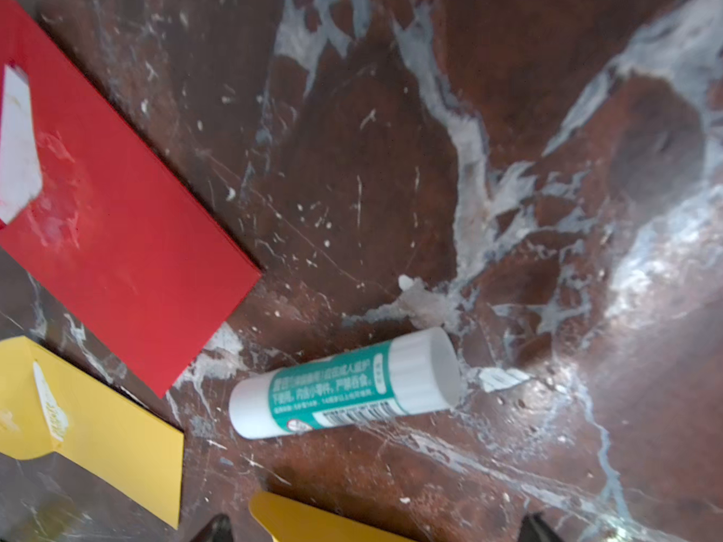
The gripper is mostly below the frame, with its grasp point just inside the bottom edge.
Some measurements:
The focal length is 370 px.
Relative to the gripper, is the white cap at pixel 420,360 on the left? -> Nope
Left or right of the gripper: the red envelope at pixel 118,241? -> Left
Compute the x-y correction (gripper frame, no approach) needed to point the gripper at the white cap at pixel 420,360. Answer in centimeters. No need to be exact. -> Right: 1 centimeter; up: 3 centimeters
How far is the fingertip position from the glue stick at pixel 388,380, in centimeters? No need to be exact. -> Around 4 centimeters
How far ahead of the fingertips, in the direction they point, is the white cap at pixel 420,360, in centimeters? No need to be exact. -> Around 3 centimeters
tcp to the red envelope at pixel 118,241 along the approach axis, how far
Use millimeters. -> Around 83 millimeters
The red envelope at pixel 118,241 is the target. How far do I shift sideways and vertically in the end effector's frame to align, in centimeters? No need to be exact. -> Left: 11 centimeters; up: 5 centimeters
